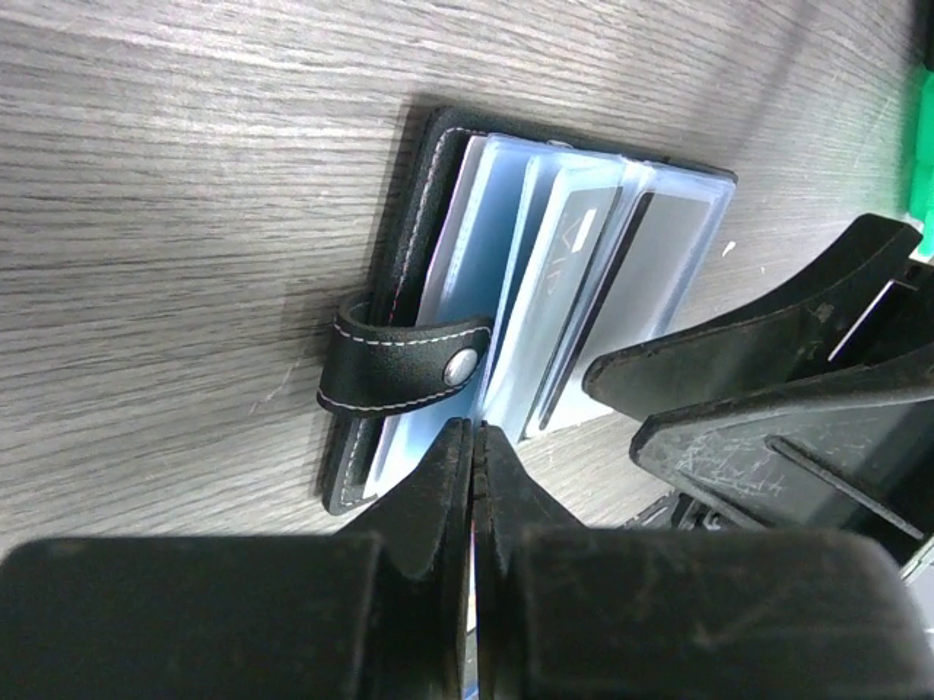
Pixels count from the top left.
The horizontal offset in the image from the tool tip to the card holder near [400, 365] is 1.5 centimetres to the left.
